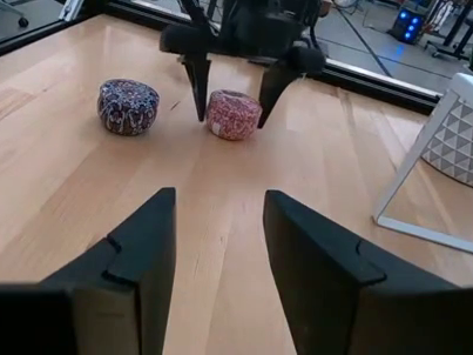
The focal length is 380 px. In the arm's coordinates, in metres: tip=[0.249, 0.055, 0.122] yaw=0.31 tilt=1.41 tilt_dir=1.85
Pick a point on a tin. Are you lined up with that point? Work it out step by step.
Tin: at (234, 115)
Going straight down, the gripper lands: below the image
Offset right in the image ≈ 0.063 m
Offset up in the image ≈ 0.292 m
Image right, in the arm's axes = (cos(yaw), sin(yaw)) = (cos(0.31), sin(0.31)) = (0.952, 0.305)
Image up, in the arm's axes = (-sin(yaw), cos(yaw)) = (-0.305, 0.952)
Move = offset right × image right + offset up × image up = 0.063 × (0.952, 0.305) + 0.292 × (-0.305, 0.952) = (-0.029, 0.297) m
New position = tip + move = (0.249, 0.055) + (-0.029, 0.297) = (0.220, 0.352) m
Distance to move = √((-0.029)² + 0.297²) = 0.298 m
Lined up (within 0.02 m)? 0.298 ≥ 0.02, so no
